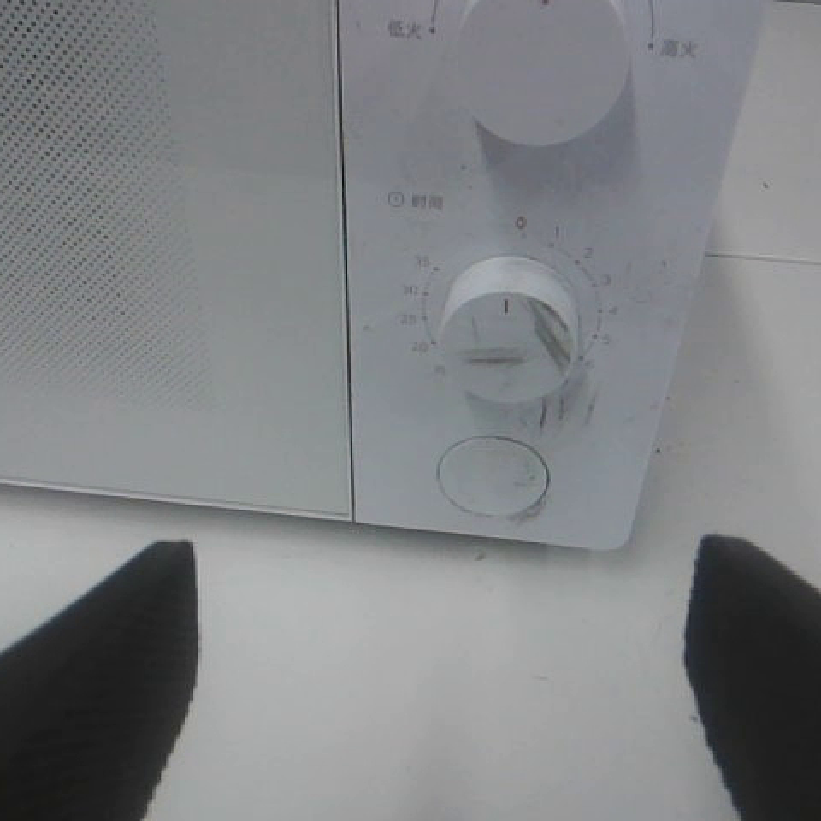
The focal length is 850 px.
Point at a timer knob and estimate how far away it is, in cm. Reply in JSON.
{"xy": [510, 325], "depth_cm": 21.9}
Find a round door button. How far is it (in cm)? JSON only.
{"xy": [493, 478], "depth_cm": 27.6}
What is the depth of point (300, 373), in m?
0.261
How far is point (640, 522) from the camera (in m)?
0.328
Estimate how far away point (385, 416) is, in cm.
26.6
